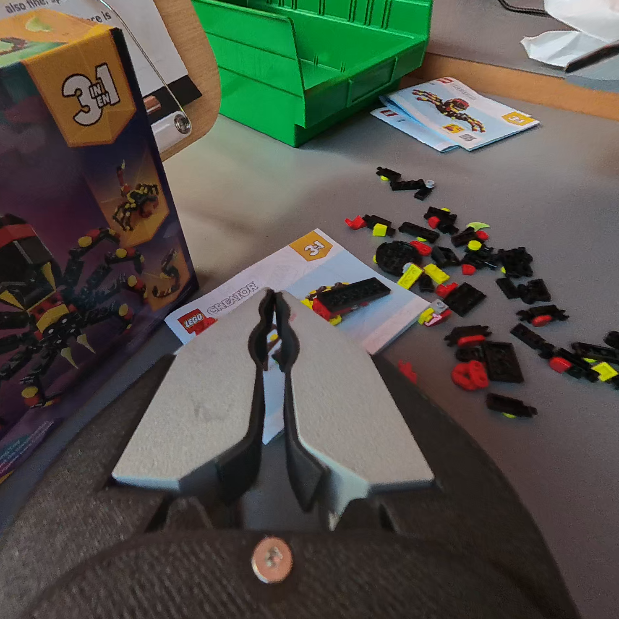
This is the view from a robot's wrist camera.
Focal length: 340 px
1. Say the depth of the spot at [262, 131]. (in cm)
36.0 cm
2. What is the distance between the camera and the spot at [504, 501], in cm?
6.4 cm
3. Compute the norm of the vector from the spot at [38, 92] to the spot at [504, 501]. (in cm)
16.4 cm
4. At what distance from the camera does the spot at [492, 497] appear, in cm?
6.4 cm
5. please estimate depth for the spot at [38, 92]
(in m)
0.102 m
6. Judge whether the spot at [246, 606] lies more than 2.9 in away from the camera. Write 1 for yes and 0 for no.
0
